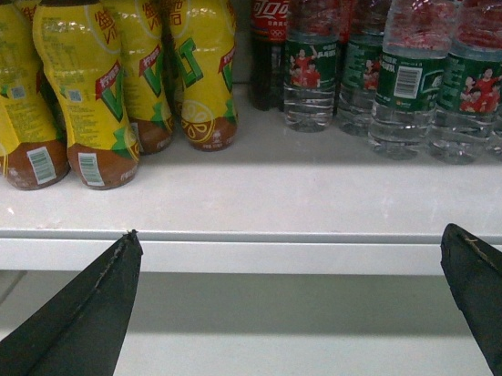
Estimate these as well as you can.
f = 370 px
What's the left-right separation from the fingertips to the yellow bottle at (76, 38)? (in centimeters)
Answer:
14.7 centimeters left.
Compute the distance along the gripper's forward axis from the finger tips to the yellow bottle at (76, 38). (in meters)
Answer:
0.222 meters along the approach axis.
